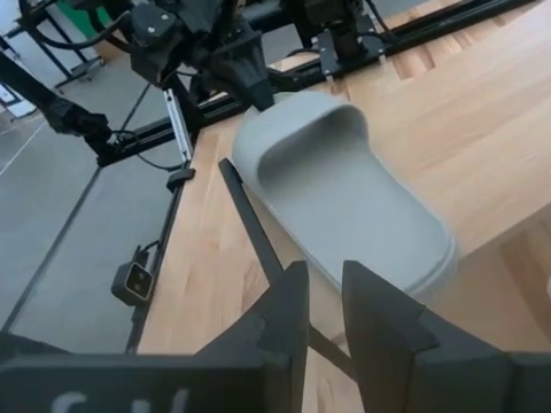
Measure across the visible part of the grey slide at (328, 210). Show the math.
Actual size: about 8.0 cm
Edge pixels: (293, 237), (385, 169)
Apparent size = sqrt((385 - 293)^2 + (237 - 169)^2) = 114 px
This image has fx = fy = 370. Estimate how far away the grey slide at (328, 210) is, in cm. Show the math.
Distance from the camera = focal length * actual size / apparent size = 370 * 8.0 / 114 = 26.0 cm
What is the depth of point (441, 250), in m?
0.21
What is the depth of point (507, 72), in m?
0.33
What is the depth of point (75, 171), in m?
3.21
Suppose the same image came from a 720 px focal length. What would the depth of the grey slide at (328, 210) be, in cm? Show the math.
Distance from the camera = focal length * actual size / apparent size = 720 * 8.0 / 114 = 50.5 cm
